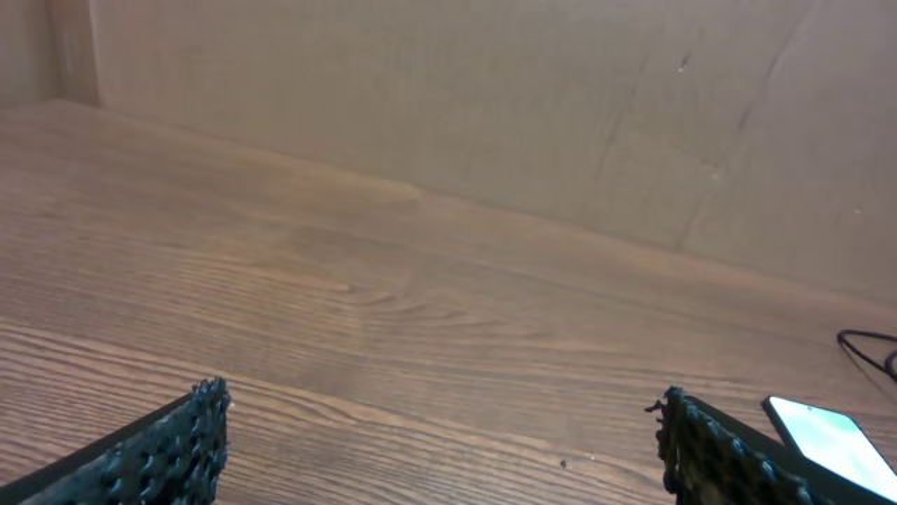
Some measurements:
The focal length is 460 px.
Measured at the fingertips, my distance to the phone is 16.0 inches.
